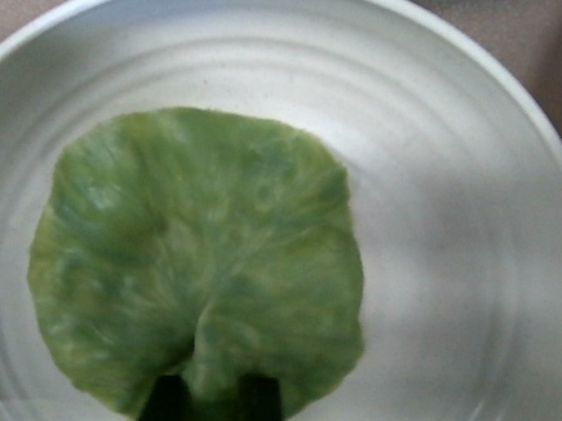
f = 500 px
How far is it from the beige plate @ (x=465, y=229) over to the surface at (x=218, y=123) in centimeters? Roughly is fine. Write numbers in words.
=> seven centimetres
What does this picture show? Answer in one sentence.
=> A green, leaf-like item that looks like lettuce or cabbage lies on a pale round plate, with dark gripper tips at its lower edge.
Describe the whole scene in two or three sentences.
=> A pale round plate with circular ridges fills most of the view, on a brownish surface that shows at the top corners. A green leaf-like piece with lighter veins lies on the left side of the plate. Two dark gripper tips reach in from the bottom edge over the leaf.
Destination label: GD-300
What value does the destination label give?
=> GD-300
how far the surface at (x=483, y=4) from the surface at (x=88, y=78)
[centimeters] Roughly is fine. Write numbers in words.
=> eleven centimetres
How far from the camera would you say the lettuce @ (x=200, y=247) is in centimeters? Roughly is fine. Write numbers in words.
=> fourteen centimetres
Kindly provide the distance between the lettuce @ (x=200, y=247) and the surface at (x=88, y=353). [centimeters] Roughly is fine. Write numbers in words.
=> five centimetres
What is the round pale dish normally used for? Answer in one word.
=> Serving
